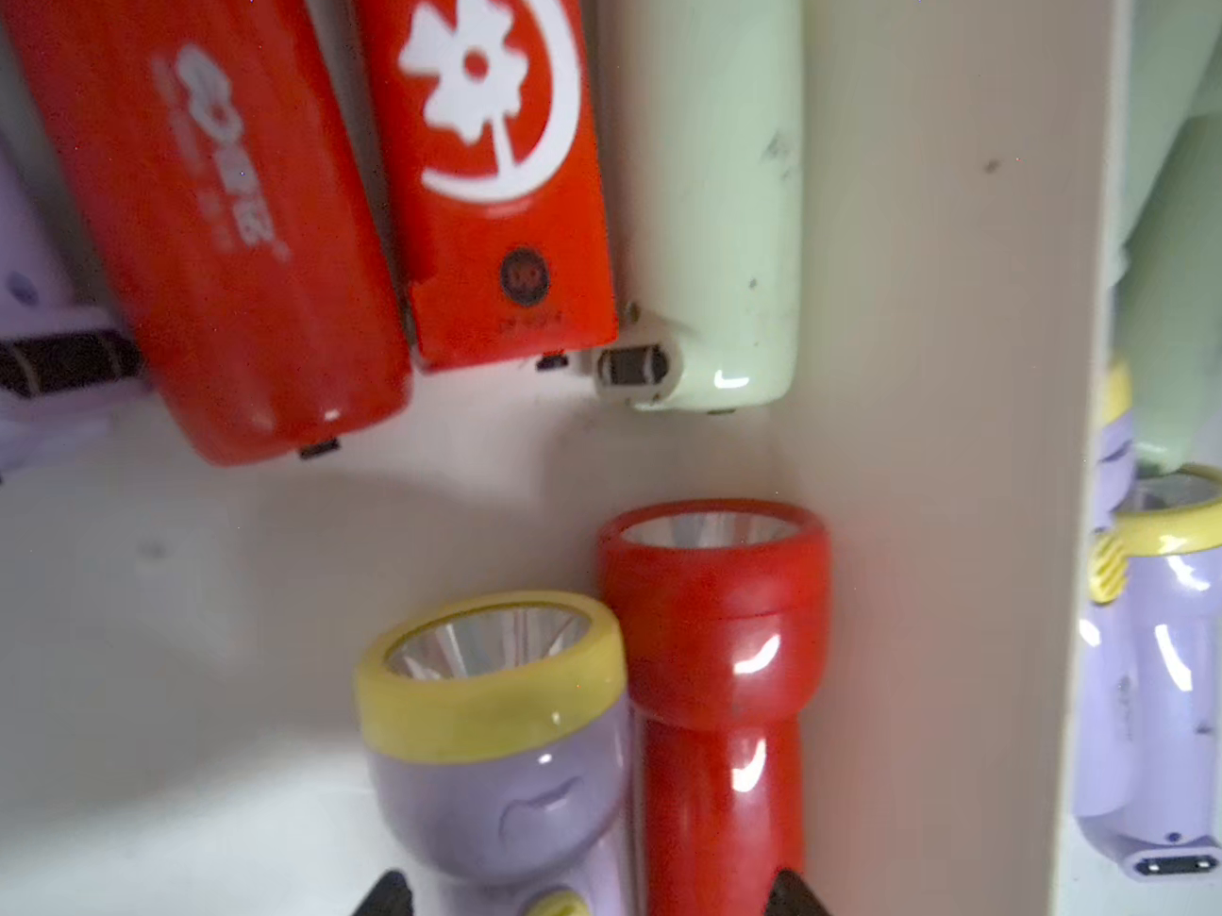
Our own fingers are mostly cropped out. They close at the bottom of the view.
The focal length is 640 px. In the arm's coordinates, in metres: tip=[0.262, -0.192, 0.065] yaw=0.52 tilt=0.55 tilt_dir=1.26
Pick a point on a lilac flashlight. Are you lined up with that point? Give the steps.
Lilac flashlight: pixel (518, 819)
Where the gripper would land: (566, 866)
Gap right in the picture ≈ -0.008 m
Gap up in the picture ≈ 0.012 m
Picture right, in the arm's axes = (cos(yaw), sin(yaw)) = (cos(0.52), sin(0.52)) = (0.868, 0.497)
Picture up, in the arm's axes = (-sin(yaw), cos(yaw)) = (-0.497, 0.868)
Move = gap right × picture right + gap up × picture up = -0.008 × (0.868, 0.497) + 0.012 × (-0.497, 0.868) = (-0.013, 0.006) m
Target = tip + move = (0.262, -0.192) + (-0.013, 0.006) = (0.249, -0.186) m
Distance to move = √((-0.013)² + 0.006²) = 0.014 m
Lined up (within 0.02 m)? 0.014 < 0.02, so yes
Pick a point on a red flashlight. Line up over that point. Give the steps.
Red flashlight: pixel (721, 670)
Where the gripper would land: (566, 866)
Gap right in the picture ≈ 0.030 m
Gap up in the picture ≈ 0.027 m
Picture right, in the arm's axes = (cos(yaw), sin(yaw)) = (cos(0.52), sin(0.52)) = (0.868, 0.497)
Picture up, in the arm's axes = (-sin(yaw), cos(yaw)) = (-0.497, 0.868)
Move = gap right × picture right + gap up × picture up = 0.030 × (0.868, 0.497) + 0.027 × (-0.497, 0.868) = (0.013, 0.038) m
Target = tip + move = (0.262, -0.192) + (0.013, 0.038) = (0.275, -0.154) m
Distance to move = √(0.013² + 0.038²) = 0.040 m
Already lined up (within 0.02 m)? 0.040 ≥ 0.02, so no
